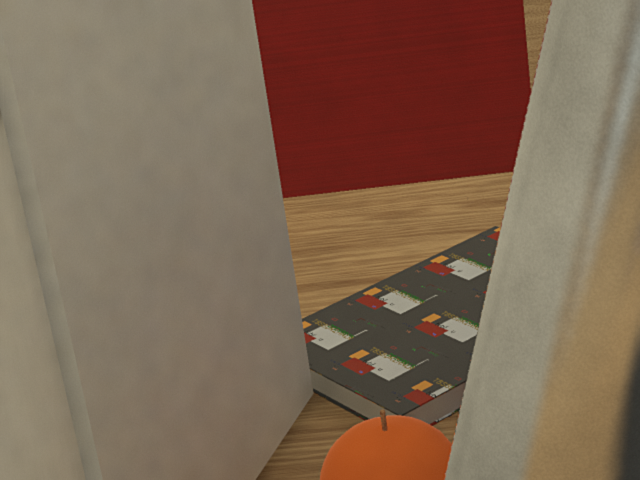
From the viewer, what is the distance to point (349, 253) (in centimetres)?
108.5

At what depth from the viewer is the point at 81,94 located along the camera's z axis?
0.670 meters

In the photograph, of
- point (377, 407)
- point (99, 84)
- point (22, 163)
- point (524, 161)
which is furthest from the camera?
point (377, 407)

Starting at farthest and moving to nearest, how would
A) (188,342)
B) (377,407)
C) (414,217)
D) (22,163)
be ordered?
1. (414,217)
2. (377,407)
3. (188,342)
4. (22,163)

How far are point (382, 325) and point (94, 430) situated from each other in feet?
0.971

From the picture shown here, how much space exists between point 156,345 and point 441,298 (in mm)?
276

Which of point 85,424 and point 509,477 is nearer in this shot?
point 509,477

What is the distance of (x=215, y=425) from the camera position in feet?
2.626

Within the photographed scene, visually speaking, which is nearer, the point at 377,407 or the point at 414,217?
the point at 377,407

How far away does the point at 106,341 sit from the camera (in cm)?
69.6

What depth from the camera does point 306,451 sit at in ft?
2.860

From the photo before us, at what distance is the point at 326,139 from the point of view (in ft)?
7.798

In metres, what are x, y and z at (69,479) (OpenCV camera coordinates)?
(-0.099, 0.095, 0.651)

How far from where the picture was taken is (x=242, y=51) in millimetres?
816

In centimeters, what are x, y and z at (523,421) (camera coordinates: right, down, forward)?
(5.9, 5.3, 47.8)

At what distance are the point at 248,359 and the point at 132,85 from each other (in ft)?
0.602

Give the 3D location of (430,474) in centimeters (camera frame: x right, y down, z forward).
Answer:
(5.0, 10.6, 74.4)

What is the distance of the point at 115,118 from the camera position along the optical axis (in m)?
0.697

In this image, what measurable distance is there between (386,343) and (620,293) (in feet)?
1.590

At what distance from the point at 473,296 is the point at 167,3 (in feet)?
1.029

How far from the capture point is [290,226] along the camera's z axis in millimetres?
1136
